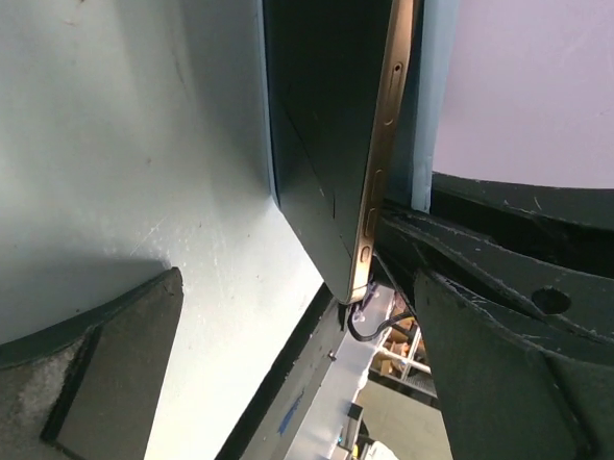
farther one between the phone located at (328, 100) and the surface at (104, 418): the phone located at (328, 100)
the surface at (31, 24) distance from the phone located at (328, 100): 2.9 in
camera depth of the surface at (283, 403): 13.4 in
the surface at (502, 169) depth estimate: 27.7 in
spatial distance the surface at (283, 403) to the surface at (104, 418): 10.7 in
